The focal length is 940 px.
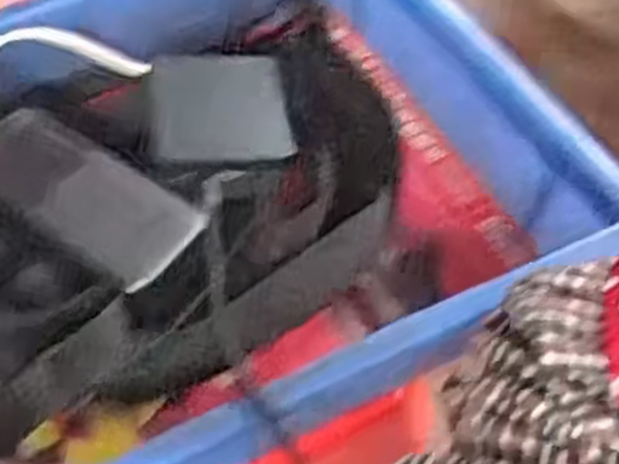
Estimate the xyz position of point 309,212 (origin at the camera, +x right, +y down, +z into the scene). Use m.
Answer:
(-0.001, -0.010, 0.501)

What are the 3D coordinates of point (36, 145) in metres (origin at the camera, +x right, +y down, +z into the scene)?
(-0.145, -0.046, 0.490)

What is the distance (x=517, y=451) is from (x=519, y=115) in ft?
0.79

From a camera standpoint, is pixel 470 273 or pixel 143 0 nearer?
pixel 470 273

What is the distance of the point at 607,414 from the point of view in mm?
288

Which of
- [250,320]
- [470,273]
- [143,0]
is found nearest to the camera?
[250,320]

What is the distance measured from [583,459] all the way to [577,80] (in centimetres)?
115.3

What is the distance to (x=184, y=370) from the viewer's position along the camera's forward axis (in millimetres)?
446

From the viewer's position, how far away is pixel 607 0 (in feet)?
4.56

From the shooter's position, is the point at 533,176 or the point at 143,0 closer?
the point at 533,176

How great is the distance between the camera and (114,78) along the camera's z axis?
55.3 cm

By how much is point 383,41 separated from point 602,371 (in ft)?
1.06

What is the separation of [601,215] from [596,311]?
0.536 feet

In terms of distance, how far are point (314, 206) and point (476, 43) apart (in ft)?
0.40

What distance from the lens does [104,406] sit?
0.45m

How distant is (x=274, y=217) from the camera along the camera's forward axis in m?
0.50

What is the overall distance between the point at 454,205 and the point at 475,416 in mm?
236

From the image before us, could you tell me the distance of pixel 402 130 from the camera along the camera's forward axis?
0.57 metres

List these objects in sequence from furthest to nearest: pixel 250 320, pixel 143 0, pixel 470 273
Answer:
1. pixel 143 0
2. pixel 470 273
3. pixel 250 320

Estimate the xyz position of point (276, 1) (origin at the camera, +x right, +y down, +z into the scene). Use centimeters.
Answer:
(-2.1, -14.4, 59.5)

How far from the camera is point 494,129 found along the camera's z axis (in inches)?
20.03

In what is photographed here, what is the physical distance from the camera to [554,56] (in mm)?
1403

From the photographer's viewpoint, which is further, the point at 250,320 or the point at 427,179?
the point at 427,179
